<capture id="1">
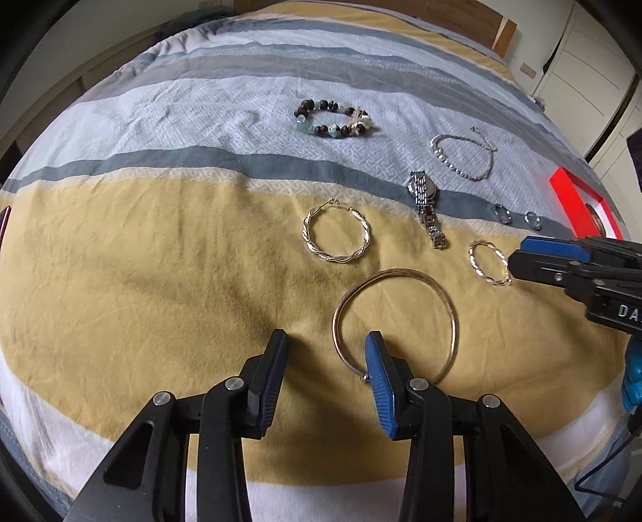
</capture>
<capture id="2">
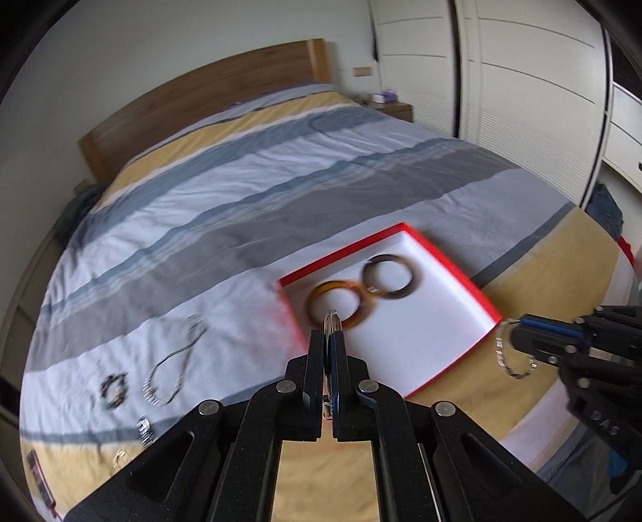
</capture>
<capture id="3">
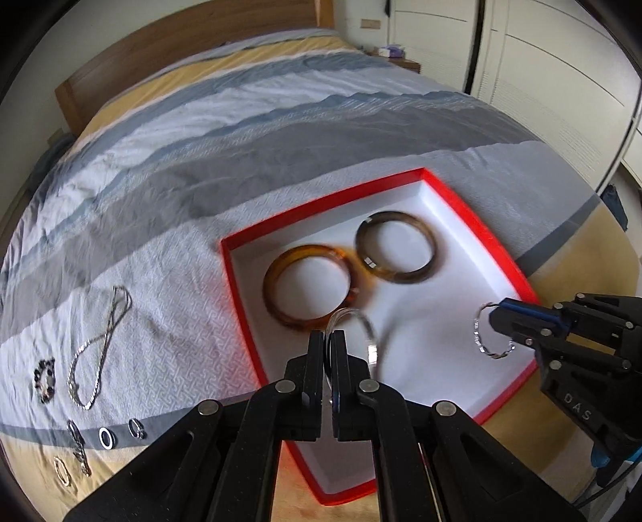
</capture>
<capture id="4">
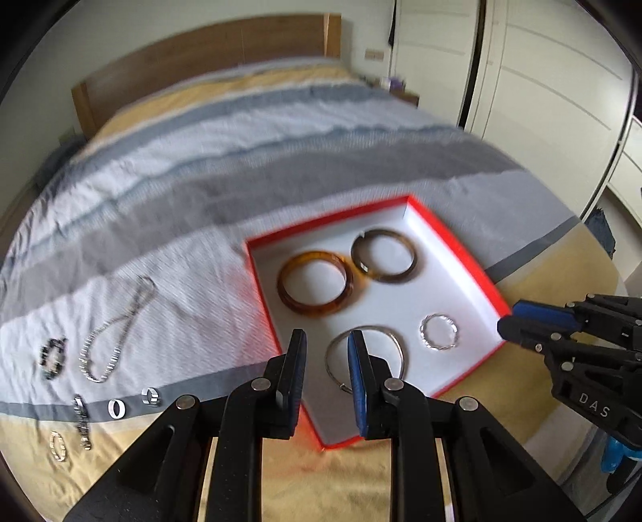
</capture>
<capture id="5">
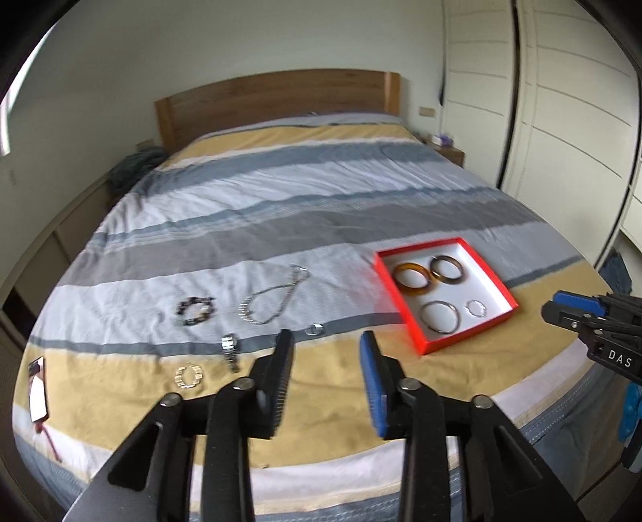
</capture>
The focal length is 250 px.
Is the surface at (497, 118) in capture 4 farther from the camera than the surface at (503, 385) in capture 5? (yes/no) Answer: Yes.
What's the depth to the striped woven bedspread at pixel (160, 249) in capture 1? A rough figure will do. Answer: 11 cm.
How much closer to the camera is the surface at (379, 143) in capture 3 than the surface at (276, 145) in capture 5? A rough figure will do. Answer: 90 cm.
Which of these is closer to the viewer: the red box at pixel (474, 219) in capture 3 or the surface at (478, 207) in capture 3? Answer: The red box at pixel (474, 219) in capture 3.
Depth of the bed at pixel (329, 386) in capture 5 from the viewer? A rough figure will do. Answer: 29 cm.
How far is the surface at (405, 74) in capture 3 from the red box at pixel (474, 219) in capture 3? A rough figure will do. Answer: 73 cm.
